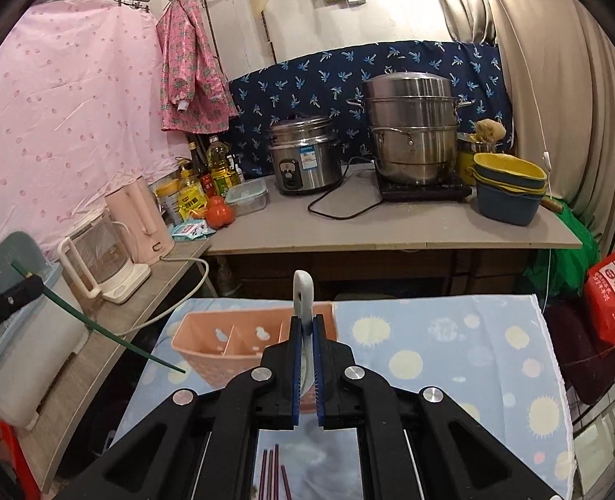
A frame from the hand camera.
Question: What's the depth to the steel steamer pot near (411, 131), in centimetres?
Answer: Around 56.2 centimetres

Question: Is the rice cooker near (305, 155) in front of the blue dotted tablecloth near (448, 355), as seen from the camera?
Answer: No

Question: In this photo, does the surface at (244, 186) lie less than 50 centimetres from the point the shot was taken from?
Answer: No

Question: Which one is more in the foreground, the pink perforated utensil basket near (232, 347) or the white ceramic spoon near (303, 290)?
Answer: The white ceramic spoon

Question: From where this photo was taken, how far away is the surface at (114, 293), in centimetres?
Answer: Around 48.3 centimetres

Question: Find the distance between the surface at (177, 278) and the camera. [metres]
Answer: Around 0.551 metres

